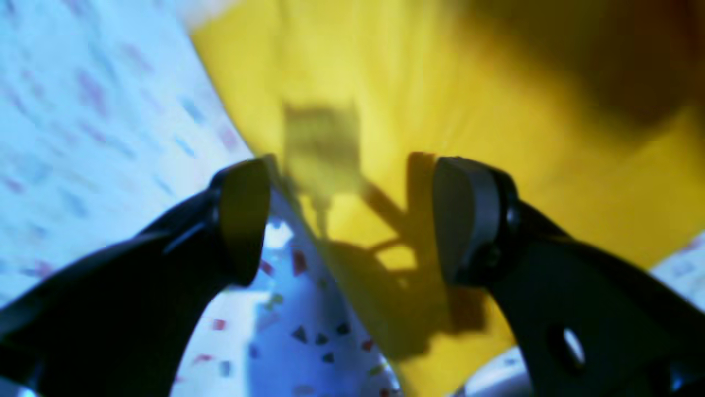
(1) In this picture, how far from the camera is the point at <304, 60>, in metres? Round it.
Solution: 0.15 metres
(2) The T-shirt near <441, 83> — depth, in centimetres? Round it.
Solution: 14 centimetres
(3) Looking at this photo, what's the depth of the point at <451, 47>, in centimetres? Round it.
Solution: 14 centimetres
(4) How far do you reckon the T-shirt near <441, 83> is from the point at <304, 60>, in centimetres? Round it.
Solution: 7 centimetres
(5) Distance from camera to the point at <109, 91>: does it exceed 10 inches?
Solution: No
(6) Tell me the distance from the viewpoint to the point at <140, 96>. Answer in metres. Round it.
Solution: 0.17 metres
